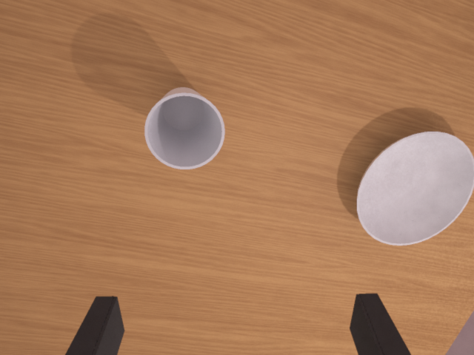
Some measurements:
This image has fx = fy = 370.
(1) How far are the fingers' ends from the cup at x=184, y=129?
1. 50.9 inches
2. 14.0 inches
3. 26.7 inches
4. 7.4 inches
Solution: 2. 14.0 inches
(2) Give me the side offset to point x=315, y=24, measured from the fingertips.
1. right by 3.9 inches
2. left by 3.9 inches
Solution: 1. right by 3.9 inches
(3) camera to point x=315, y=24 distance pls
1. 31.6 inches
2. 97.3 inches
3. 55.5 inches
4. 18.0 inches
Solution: 4. 18.0 inches
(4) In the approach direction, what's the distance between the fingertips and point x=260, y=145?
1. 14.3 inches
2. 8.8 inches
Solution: 1. 14.3 inches
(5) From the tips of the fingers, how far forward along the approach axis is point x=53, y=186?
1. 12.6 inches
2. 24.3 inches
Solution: 1. 12.6 inches
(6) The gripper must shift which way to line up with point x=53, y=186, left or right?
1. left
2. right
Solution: 1. left
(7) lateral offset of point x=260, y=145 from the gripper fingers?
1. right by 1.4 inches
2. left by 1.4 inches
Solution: 1. right by 1.4 inches
